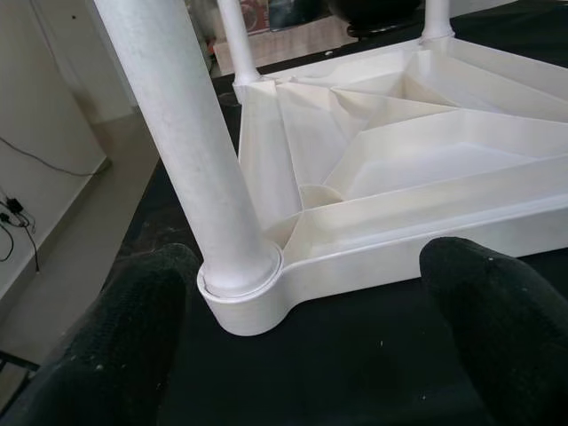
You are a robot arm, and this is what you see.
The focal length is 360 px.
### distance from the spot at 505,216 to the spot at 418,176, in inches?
4.0in.

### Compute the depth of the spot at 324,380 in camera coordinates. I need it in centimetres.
17.6cm.

